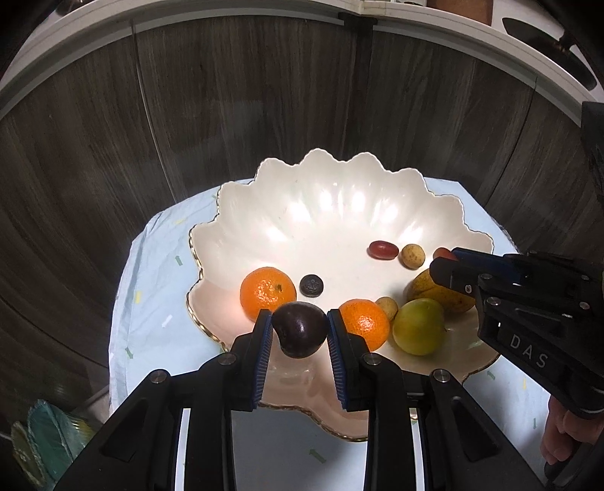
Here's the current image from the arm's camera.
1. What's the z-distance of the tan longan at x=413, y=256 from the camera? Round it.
Roughly 22 centimeters
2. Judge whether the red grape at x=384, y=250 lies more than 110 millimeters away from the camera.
Yep
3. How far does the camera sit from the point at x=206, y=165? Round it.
Roughly 34 centimeters
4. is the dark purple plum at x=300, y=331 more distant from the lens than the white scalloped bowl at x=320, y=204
Nope
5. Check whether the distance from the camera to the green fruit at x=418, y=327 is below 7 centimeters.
Nope
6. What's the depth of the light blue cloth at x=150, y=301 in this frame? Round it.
Roughly 20 centimeters
